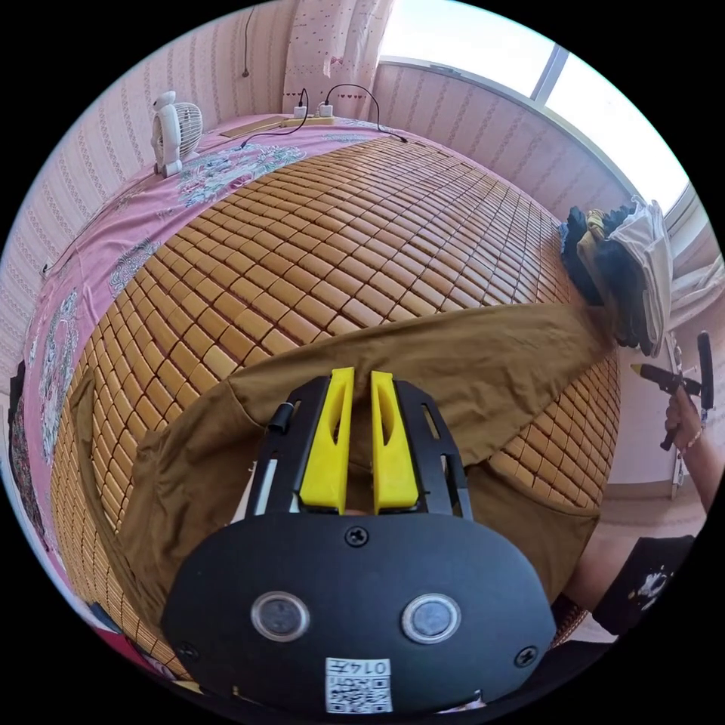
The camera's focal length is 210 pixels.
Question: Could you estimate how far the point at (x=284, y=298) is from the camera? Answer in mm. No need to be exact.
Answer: 203

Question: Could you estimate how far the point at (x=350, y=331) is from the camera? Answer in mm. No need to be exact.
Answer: 201

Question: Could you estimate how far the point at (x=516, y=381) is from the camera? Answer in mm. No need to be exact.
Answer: 198

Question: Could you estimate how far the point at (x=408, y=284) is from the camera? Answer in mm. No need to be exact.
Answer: 228

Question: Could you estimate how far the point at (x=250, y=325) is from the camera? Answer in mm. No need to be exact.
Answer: 189

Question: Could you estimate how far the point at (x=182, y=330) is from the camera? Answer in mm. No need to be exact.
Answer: 177

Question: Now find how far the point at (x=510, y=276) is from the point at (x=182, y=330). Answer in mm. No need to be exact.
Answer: 447

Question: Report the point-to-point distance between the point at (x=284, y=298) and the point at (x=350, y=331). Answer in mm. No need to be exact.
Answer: 78

